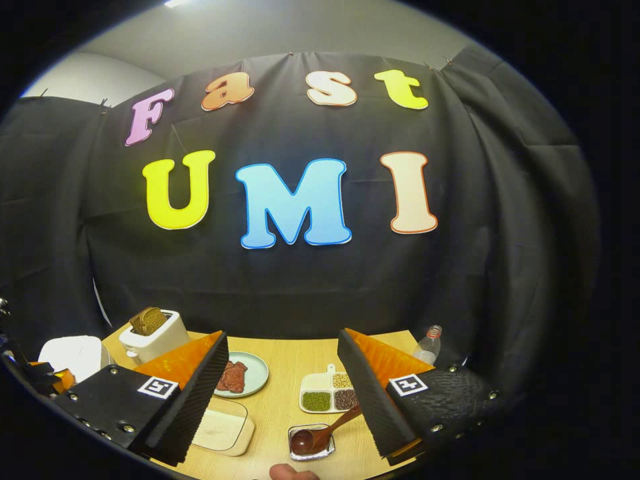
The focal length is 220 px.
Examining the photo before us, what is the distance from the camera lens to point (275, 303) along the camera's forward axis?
2.184 ft

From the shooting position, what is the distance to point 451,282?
0.668 metres

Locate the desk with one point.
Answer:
(287, 354)

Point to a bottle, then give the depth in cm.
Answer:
(428,343), 36.6 cm

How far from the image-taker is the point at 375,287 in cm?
67.3

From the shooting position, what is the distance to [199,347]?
3.99 inches

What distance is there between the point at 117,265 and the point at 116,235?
152mm

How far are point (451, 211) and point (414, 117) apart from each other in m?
0.436

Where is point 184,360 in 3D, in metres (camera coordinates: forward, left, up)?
(0.082, 0.071, -0.076)

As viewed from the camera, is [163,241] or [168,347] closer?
[168,347]

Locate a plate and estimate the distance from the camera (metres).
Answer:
(258, 375), 0.462 metres

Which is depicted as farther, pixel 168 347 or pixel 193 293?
pixel 193 293

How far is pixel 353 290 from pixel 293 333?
10.51 inches

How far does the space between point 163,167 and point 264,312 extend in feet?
2.339

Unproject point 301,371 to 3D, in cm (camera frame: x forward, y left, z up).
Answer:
(49.4, 3.3, -41.5)

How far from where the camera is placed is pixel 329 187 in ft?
2.124

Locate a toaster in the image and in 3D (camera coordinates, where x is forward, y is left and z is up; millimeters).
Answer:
[157, 337], at (385, 410, -296)

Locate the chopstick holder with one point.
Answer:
(328, 452)

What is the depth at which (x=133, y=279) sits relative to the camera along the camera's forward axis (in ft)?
2.042

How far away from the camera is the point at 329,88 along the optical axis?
2.120 ft

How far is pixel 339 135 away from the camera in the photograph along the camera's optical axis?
64.7 centimetres
